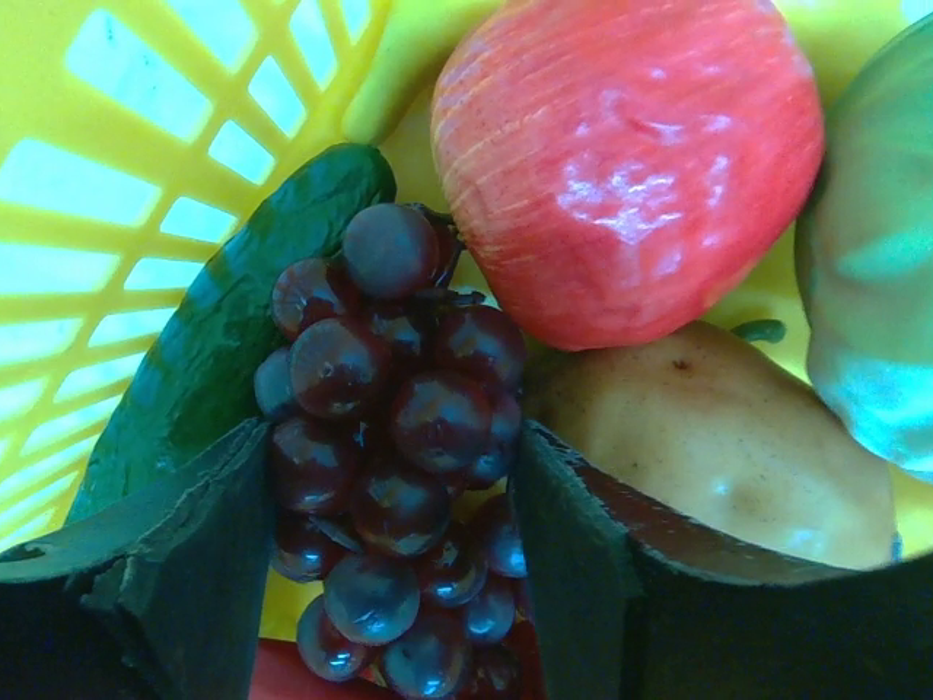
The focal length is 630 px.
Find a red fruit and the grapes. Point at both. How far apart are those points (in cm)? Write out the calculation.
Red fruit: pixel (623, 161), depth ≈ 10.6 cm
Grapes: pixel (397, 423), depth ≈ 11.6 cm
Gap across the image ≈ 6.0 cm
Depth gap = 11.6 - 10.6 = 1.0 cm
Straight-line distance = sqrt(gap across the image^2 + depth gap^2) = sqrt(6.0^2 + 1.0^2) = 6.1 cm
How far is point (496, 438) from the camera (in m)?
0.121
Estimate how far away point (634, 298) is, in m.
0.120
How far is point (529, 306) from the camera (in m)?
0.127
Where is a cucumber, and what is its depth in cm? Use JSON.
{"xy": [231, 336], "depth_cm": 14.9}
